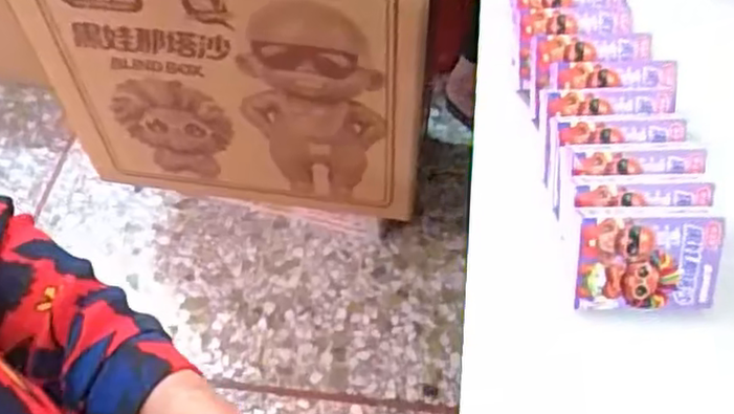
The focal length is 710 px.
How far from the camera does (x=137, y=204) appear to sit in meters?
1.314

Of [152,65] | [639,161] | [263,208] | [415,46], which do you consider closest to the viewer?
[639,161]

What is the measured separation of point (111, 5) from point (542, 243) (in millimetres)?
596

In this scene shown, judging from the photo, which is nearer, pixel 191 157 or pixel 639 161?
pixel 639 161

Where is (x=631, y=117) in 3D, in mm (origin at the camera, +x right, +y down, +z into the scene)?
(189, -63, 512)

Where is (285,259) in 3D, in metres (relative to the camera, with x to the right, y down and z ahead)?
(-0.145, 0.093, 1.255)

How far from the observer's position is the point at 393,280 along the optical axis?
47.90 inches

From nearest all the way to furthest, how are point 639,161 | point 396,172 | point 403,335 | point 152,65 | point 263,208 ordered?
point 639,161 < point 152,65 < point 396,172 < point 403,335 < point 263,208

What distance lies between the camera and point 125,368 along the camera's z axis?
0.912ft

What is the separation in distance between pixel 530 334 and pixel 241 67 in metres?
0.546

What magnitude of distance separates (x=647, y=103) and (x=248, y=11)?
1.545 feet

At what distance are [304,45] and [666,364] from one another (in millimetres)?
548

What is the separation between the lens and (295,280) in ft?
3.992

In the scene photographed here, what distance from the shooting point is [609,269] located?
0.466m

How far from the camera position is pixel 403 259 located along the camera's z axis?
1248mm

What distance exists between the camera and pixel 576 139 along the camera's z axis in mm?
504

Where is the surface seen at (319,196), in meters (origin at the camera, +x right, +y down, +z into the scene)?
(-0.073, -0.016, 1.098)

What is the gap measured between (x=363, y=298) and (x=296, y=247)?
0.158 m

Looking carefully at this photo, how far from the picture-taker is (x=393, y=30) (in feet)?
2.659

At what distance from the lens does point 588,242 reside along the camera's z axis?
1.514 ft

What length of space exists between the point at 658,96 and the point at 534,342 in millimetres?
200

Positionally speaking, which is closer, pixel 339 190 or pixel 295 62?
pixel 295 62

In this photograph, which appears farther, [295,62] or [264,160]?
[264,160]
